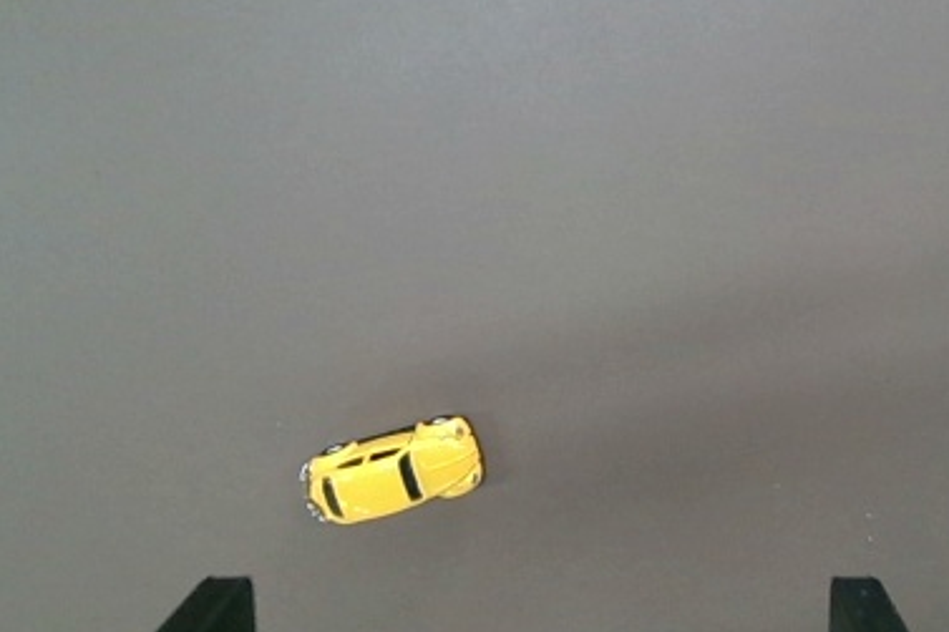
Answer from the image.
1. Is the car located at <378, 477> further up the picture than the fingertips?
yes
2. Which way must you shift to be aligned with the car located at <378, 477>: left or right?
left
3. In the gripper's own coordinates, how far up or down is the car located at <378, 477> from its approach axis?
down: 4.9 inches
